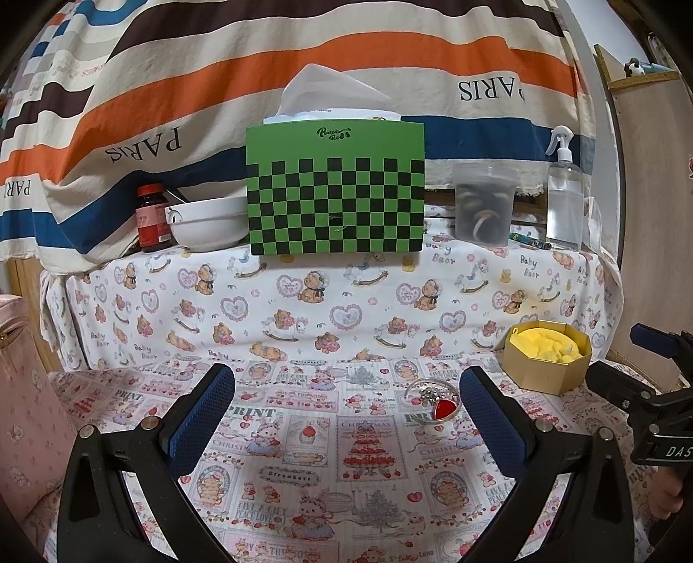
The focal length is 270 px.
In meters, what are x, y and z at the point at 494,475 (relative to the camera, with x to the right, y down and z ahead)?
(0.114, 0.142, 0.142)

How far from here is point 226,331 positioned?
30.3cm

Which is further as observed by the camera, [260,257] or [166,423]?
[260,257]

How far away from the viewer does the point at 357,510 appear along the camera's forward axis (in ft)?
0.43

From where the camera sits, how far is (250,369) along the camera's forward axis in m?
0.30

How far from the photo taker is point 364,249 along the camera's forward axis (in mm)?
257

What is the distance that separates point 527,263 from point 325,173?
26.7 cm

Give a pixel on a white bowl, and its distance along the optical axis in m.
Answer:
(208, 225), 0.257 m

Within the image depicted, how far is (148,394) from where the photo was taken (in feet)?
0.76

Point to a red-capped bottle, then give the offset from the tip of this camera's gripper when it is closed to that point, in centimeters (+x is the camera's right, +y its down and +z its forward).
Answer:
(152, 217), offset (-27.7, -13.8, 16.8)

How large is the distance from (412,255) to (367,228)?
0.07 meters

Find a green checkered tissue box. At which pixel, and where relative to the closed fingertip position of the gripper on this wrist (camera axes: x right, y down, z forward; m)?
[336,191], offset (-0.008, -0.126, 0.105)

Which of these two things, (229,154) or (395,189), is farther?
(229,154)

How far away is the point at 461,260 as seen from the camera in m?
0.28

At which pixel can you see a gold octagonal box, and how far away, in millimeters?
(547, 362), 214 millimeters

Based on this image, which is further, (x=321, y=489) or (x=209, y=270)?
(x=209, y=270)

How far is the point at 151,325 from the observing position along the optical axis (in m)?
0.29

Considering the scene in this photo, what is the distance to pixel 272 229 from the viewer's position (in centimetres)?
24.6

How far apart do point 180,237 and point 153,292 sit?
8.9cm

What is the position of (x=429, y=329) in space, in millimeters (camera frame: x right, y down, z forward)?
(102, 49, 310)

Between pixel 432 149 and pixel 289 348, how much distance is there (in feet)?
1.08
